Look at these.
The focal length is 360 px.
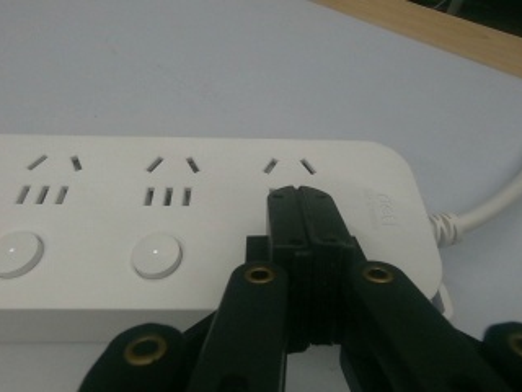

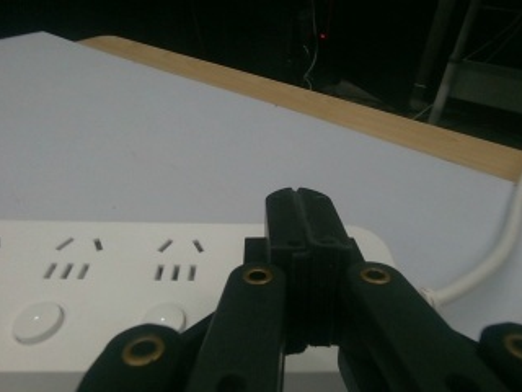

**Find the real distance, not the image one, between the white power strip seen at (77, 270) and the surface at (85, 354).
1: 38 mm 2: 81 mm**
1: 38 mm

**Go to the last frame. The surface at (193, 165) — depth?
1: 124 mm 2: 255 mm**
2: 255 mm

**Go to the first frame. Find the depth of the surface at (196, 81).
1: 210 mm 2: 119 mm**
1: 210 mm

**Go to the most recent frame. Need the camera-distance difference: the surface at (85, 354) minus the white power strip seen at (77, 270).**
-27 mm

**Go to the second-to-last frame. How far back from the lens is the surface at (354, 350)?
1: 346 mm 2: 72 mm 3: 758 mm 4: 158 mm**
2: 72 mm

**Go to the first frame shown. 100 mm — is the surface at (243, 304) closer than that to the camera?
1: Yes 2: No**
1: Yes

